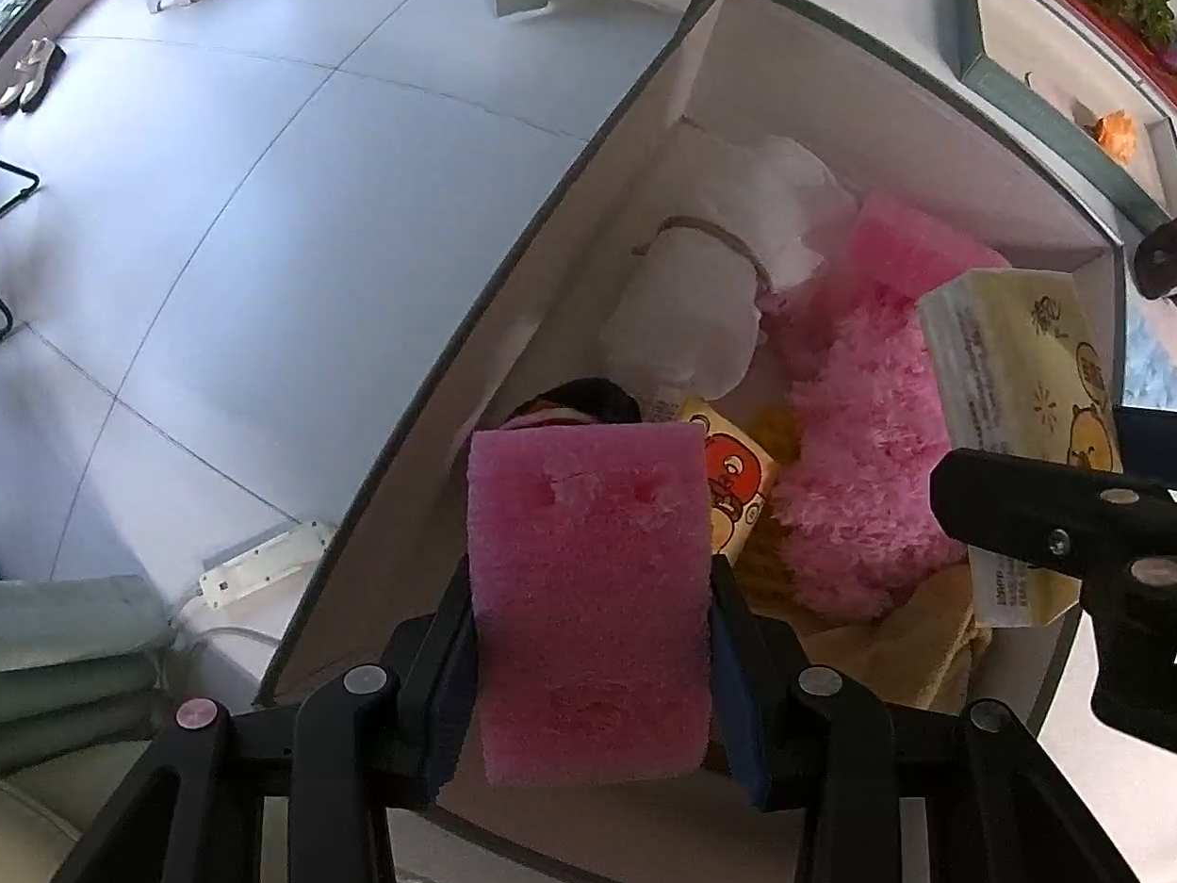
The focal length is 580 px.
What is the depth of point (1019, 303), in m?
0.10
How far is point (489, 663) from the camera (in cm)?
9.3
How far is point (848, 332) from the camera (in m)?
0.19
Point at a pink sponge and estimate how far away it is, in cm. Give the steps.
Pixel: (587, 523)
Opposite edges: (474, 608), (708, 600)
Apparent size = sqrt((708 - 474)^2 + (608 - 600)^2) = 234 px
True size ≈ 4.1 cm
Distance = focal length * true size / apparent size = 580 * 4.1 / 234 = 10.2 cm
